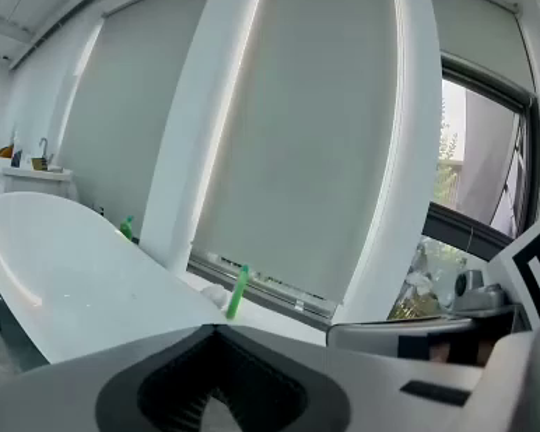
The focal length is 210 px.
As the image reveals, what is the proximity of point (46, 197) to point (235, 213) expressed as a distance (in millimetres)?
1031

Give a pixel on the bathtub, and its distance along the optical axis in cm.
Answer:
(65, 266), 74.0 cm

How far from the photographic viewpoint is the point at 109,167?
3.783 ft

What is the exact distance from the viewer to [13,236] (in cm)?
50.7

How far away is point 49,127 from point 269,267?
2.208 meters

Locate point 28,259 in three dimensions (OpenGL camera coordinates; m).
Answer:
(-1.126, -0.206, -0.576)

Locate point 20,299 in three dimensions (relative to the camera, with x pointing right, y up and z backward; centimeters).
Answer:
(-109.8, -39.0, -48.6)

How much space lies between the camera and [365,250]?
2.809 ft

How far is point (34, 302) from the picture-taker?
555 millimetres

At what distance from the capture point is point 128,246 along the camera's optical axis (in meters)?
0.836

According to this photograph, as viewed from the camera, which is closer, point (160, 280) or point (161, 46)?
point (160, 280)

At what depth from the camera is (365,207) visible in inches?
33.99

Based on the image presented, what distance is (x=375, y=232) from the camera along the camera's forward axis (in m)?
0.842

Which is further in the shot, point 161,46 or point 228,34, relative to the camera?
point 161,46

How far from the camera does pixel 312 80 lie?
0.905m

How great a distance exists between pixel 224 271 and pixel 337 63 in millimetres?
1186

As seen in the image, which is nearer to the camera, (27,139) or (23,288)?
(23,288)

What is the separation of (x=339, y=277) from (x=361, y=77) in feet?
2.845
